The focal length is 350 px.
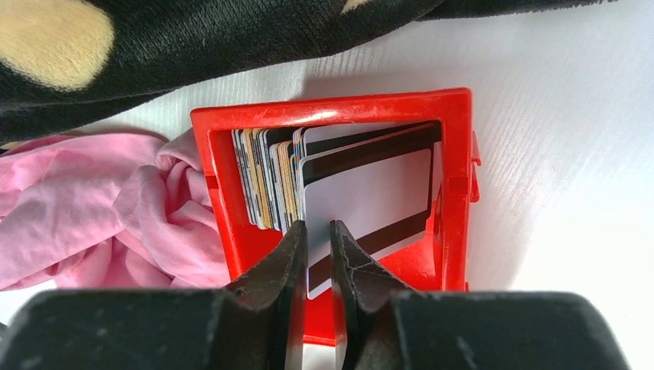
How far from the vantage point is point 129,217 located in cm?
22.3

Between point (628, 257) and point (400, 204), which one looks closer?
point (400, 204)

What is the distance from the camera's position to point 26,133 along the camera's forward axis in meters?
0.202

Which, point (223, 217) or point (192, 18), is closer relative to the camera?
point (192, 18)

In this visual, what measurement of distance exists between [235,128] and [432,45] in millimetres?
114

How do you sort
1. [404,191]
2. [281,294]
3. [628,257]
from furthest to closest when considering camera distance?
[628,257] → [404,191] → [281,294]

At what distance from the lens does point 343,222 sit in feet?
0.482

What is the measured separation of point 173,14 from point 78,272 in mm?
260

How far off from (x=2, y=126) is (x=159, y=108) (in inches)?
3.64

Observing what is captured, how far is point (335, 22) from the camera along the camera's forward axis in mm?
152

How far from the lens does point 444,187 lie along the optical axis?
0.132 metres

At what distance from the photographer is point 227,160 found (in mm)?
165

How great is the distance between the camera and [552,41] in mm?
169

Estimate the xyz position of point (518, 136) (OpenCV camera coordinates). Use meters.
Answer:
(0.104, -0.026, 0.189)

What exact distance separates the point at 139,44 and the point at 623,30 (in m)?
0.211

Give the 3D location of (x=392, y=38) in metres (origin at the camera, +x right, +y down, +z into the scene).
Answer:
(0.036, -0.081, 0.191)

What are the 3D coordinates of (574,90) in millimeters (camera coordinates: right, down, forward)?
(123, -47, 173)

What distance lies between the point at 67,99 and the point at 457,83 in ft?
0.606

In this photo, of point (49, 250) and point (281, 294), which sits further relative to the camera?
point (49, 250)

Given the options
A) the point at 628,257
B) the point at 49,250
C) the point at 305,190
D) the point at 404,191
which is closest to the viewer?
the point at 305,190

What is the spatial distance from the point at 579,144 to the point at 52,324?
219 mm

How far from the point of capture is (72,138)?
0.941ft

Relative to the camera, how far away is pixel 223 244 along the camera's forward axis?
181mm
